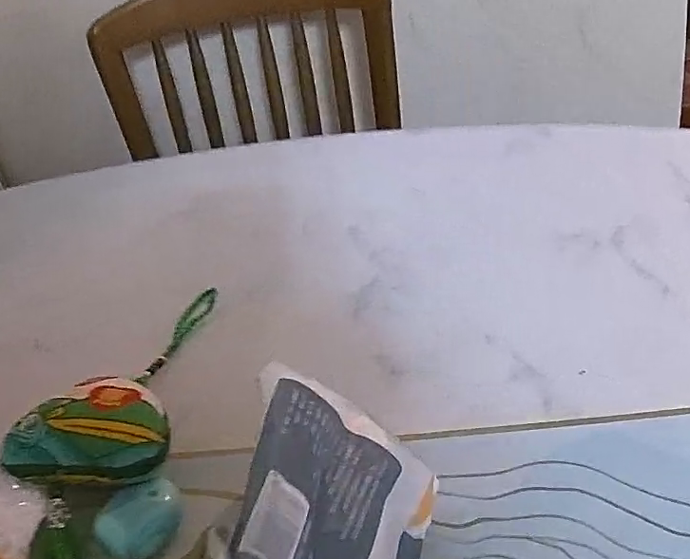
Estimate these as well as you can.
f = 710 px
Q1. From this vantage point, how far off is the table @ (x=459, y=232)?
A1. Approximately 16 in.

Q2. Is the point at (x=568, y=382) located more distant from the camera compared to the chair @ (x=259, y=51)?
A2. No.

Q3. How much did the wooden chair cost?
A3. Can't tell from the photo.

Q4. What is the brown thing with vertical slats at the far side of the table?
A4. It is the backrest of a wooden chair.

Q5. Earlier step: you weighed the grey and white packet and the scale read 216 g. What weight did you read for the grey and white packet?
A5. The scale read 216 g for the packet.

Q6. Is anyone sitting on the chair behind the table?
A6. No, the chair is empty.

